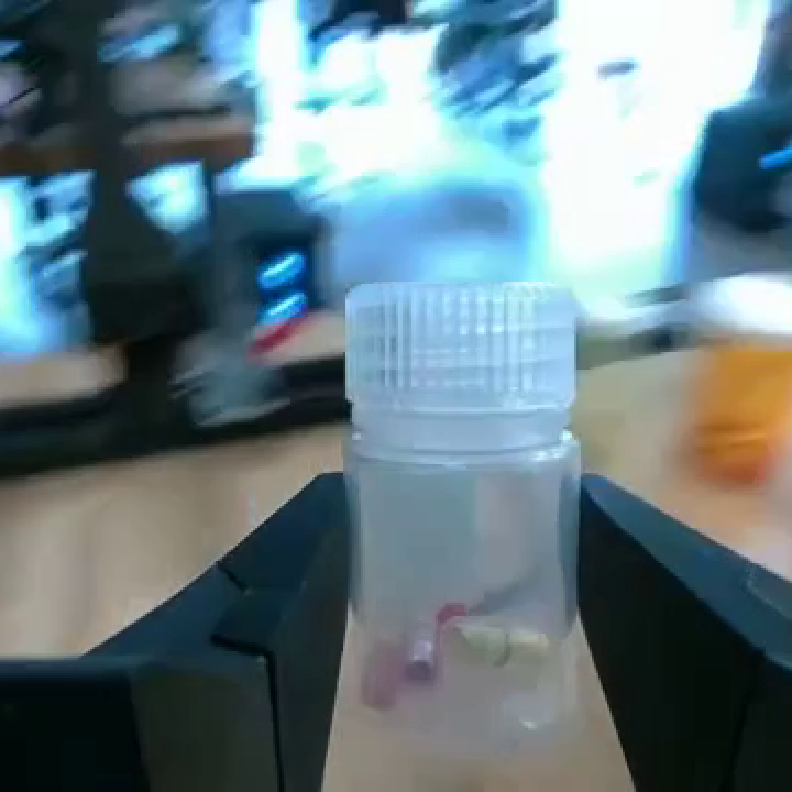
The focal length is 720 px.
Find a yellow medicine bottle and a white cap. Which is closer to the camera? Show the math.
Yellow medicine bottle: at (777, 326), depth: about 22.7 cm
White cap: at (460, 348), depth: about 8.8 cm
Depths: 8.8 < 22.7
Closer: white cap
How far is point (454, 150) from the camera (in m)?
3.981
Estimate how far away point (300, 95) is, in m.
3.673
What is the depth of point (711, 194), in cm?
327.4
